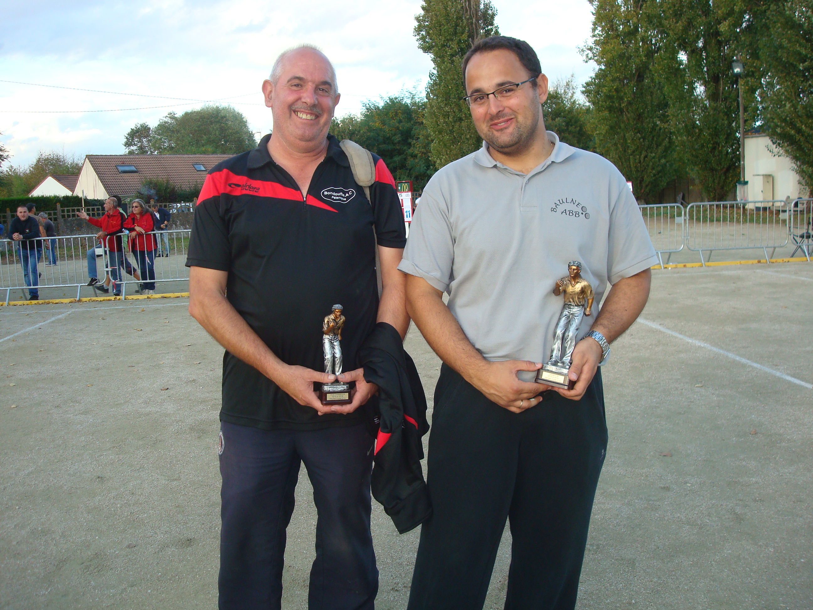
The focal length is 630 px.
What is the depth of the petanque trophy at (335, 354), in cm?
210.9
